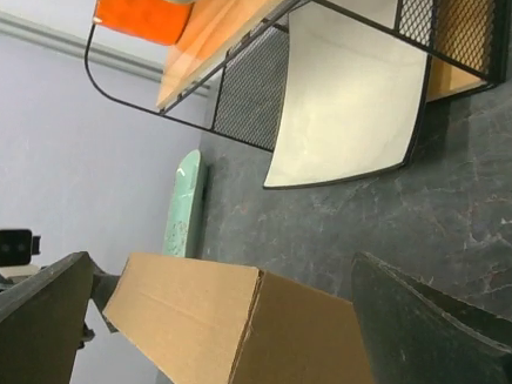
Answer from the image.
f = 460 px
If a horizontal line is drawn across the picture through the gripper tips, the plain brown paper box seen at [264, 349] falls below it.
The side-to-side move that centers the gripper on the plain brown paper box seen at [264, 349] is 1.6cm right.
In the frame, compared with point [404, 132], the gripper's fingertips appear lower.
